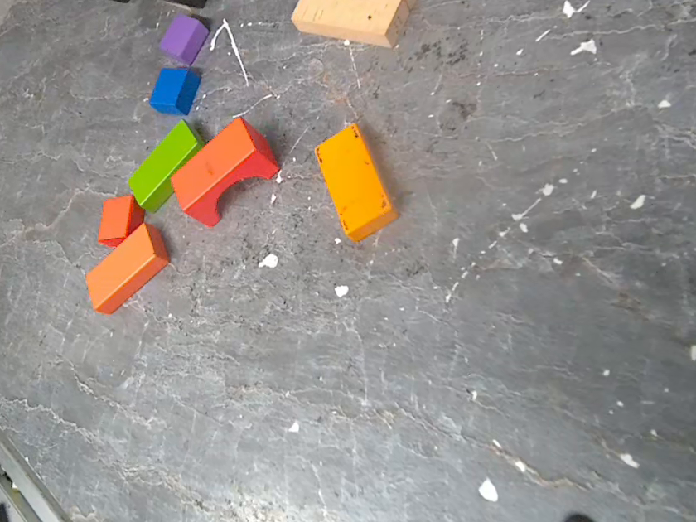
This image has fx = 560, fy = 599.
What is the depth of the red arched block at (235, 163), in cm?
33.7
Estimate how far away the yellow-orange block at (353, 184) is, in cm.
31.8
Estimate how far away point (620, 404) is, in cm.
22.3
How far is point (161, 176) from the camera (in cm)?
38.7
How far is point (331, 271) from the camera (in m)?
0.312
